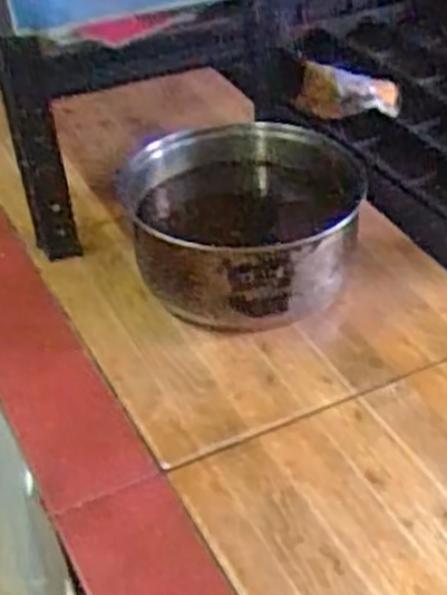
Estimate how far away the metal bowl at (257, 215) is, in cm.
90.9
